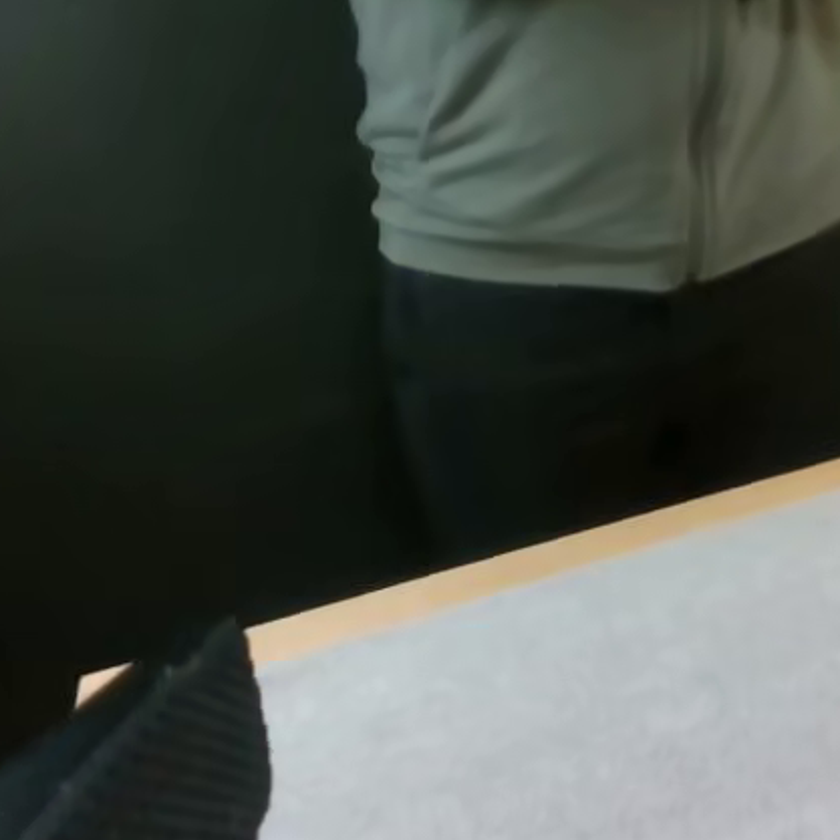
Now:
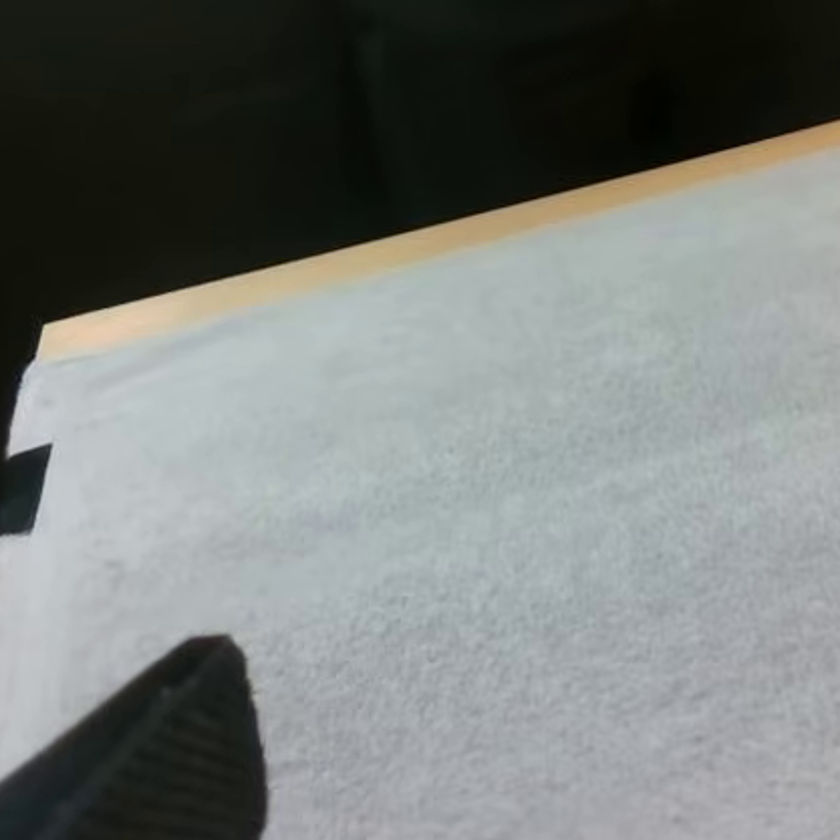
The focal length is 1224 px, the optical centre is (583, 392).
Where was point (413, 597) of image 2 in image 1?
out of view
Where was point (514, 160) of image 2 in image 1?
[545, 480]
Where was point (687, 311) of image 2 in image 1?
[729, 674]
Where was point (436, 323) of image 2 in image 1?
[482, 677]
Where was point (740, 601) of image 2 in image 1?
out of view
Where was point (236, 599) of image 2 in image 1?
out of view
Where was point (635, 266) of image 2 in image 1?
[675, 622]
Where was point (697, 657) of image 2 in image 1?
out of view
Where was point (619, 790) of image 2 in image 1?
out of view
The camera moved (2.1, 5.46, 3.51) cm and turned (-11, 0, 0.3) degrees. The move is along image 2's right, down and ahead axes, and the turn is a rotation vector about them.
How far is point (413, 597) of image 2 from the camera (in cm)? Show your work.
Match in image 1: out of view, so can't triangulate
Depth ≈ 43.6 cm
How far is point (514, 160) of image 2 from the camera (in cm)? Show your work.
Match in image 1: (545, 480)
Lens distortion: small
Corrected for the turn = (545, 480) rotated by (11, 0, -0.3) degrees = (545, 244)
Disparity in y = 244 - 160 = 84 px
Pixels from centre = 244 - 392 = -148 px
Depth = (focal length × move down - pixels from centre × move ahead) / disparity = (1224 × 5.46 - (-148) × 3.51) / 84 = (6683.04 - (-519.48)) / 84 = 7202.52 / 84 = 85.7 cm
